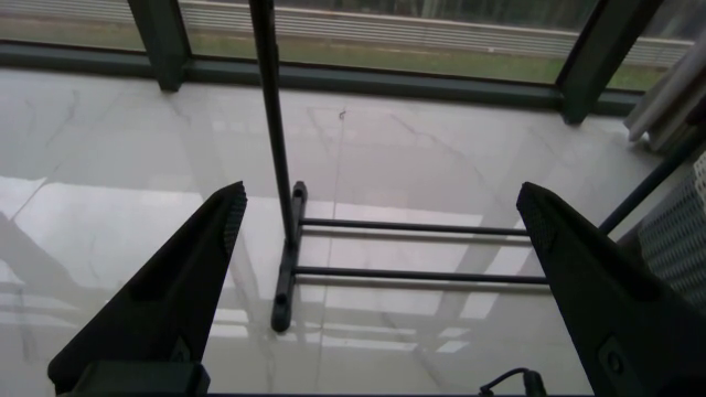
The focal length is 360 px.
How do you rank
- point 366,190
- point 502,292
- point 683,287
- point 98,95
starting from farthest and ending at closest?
point 98,95
point 366,190
point 502,292
point 683,287

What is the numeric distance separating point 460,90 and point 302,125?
608mm

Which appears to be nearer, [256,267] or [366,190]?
[256,267]

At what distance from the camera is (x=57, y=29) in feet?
4.33

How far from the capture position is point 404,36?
51.01 inches

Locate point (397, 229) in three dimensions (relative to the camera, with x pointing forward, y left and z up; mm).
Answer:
(940, -127, -80)

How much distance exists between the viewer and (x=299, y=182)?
1015mm

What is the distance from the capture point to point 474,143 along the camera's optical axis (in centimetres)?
122.4

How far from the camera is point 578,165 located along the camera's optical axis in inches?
46.65

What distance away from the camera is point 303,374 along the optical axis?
0.71 meters

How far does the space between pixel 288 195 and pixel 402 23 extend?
87.2 centimetres

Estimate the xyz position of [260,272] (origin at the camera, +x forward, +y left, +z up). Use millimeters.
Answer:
(858, 210, -176)

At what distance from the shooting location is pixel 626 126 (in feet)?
4.33

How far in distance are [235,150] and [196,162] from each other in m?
0.12

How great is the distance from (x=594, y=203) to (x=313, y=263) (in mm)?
864

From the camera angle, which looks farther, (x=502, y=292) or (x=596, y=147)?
(x=596, y=147)

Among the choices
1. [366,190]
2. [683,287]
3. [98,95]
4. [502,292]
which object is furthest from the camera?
[98,95]

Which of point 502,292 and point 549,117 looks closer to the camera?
point 502,292

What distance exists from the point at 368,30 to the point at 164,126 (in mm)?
780

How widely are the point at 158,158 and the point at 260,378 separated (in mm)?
741

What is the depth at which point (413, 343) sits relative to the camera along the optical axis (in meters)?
0.77

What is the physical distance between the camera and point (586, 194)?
109.8cm

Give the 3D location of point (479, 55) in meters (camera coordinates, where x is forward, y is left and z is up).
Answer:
(1.331, -0.487, 0.537)
